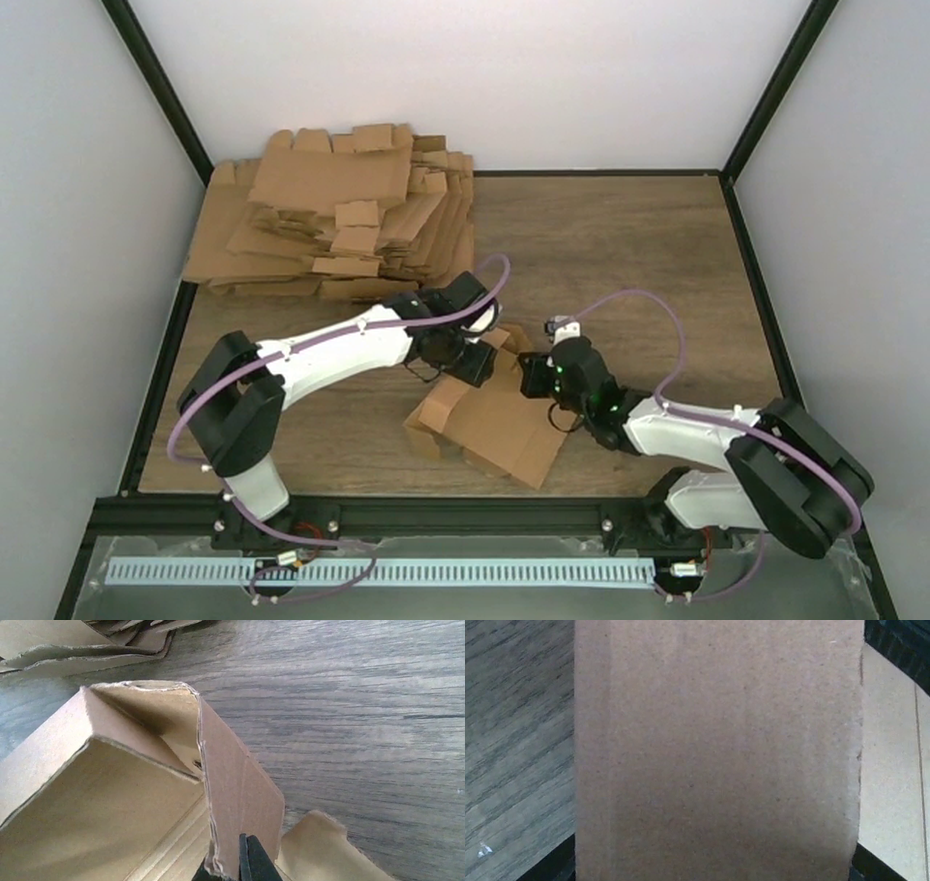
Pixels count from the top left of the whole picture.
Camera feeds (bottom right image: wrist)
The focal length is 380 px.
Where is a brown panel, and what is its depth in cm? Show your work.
Pixel: (716, 706)
Edge pixels: (574, 709), (860, 709)
Size in the image = 860 - 574 = 286 px
True size ~ 4.7 cm
Distance from the camera = focal length * true size / size in the image = 380 * 4.7 / 286 = 6.2 cm
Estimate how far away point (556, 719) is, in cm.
15.9
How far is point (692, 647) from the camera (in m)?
0.061
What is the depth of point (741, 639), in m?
0.061
